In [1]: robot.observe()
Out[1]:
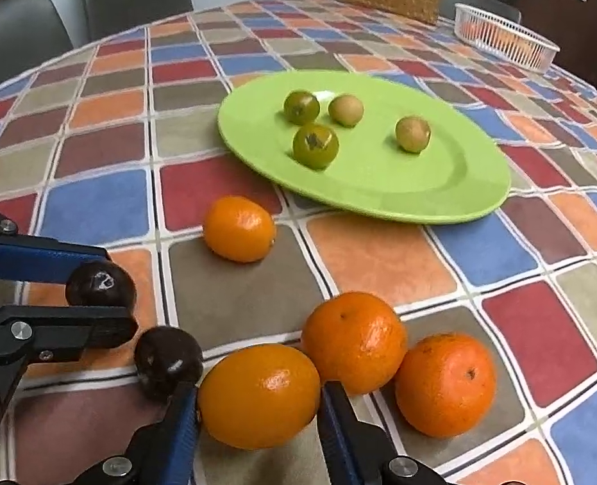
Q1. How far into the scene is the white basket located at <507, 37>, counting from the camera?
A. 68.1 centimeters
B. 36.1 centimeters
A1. A

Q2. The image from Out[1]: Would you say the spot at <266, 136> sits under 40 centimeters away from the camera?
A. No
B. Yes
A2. B

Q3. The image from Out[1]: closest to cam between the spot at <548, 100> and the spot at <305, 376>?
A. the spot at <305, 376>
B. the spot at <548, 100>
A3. A

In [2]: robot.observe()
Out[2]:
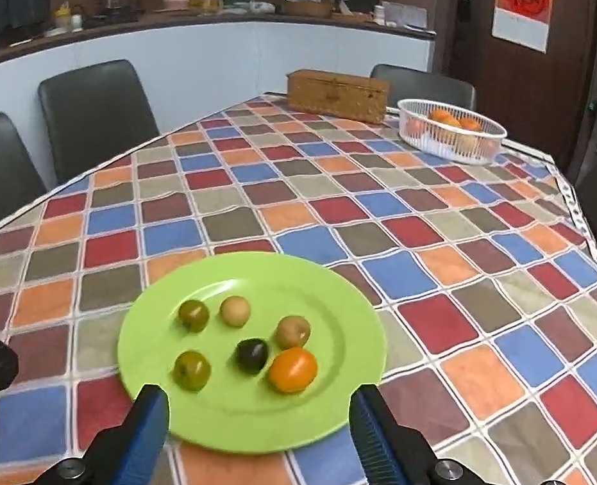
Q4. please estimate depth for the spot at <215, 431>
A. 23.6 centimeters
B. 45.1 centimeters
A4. A

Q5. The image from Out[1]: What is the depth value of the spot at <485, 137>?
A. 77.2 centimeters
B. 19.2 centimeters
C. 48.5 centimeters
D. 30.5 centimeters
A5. D

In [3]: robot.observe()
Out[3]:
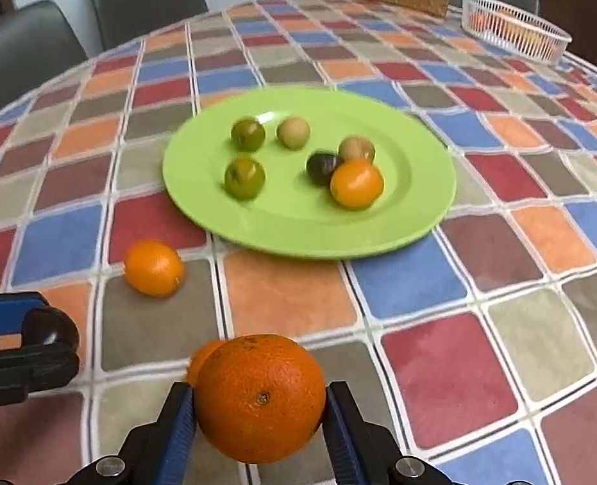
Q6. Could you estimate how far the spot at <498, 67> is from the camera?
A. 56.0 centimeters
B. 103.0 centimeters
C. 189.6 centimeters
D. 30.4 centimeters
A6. A

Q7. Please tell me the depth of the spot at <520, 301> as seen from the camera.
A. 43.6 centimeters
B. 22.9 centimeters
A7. B

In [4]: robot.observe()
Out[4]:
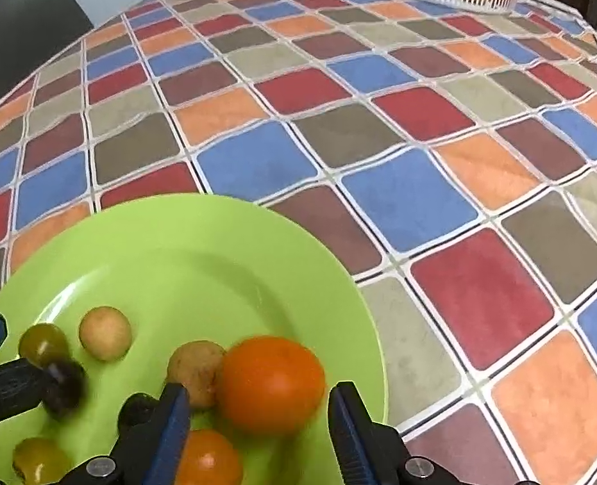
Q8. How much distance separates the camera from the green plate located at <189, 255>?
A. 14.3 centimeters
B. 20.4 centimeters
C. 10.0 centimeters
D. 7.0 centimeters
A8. B

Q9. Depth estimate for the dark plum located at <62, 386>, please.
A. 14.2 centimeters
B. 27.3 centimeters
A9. A

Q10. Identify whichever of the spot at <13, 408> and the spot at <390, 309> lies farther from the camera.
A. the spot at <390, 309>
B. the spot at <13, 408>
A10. A

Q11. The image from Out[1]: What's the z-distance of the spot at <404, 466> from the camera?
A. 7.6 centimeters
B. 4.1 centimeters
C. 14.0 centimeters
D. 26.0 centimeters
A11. A

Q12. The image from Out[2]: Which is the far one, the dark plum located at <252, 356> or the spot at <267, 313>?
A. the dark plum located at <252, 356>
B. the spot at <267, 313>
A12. B

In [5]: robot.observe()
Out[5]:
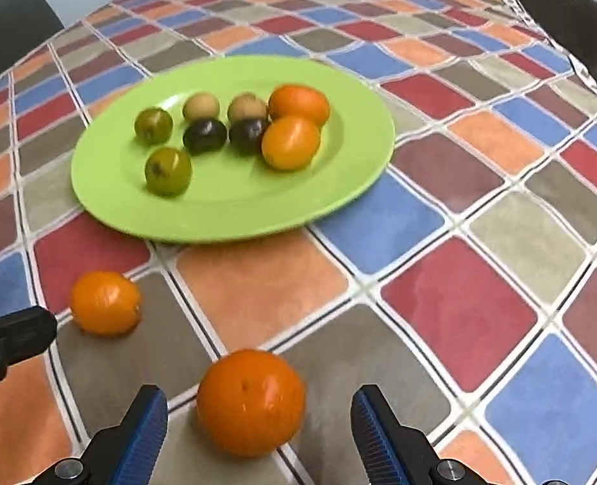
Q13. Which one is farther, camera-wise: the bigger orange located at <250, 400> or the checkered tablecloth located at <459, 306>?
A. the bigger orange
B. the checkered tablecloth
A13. B

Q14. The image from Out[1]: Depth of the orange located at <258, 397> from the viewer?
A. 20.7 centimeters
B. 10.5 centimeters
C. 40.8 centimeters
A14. B

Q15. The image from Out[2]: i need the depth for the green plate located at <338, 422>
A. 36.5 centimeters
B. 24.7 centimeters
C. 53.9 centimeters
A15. B

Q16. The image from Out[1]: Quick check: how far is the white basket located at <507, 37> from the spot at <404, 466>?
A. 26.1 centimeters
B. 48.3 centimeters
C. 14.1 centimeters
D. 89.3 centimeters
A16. D

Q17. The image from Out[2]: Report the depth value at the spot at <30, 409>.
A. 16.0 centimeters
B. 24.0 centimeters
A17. B

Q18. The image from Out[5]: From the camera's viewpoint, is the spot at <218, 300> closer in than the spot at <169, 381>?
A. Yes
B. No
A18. B

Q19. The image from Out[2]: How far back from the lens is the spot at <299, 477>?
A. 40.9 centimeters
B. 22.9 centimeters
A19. B

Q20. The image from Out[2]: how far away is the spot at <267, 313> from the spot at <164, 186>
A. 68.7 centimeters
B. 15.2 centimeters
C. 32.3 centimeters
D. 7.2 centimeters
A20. C

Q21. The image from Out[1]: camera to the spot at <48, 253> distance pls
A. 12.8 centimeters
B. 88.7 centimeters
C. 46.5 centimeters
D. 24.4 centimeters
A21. A

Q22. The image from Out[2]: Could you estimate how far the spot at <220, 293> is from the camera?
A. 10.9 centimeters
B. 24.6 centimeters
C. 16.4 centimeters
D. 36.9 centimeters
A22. D

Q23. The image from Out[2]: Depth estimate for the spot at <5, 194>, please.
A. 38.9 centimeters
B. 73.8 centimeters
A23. B

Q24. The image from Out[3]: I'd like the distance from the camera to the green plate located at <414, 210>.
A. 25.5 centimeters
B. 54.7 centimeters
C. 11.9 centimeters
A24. A

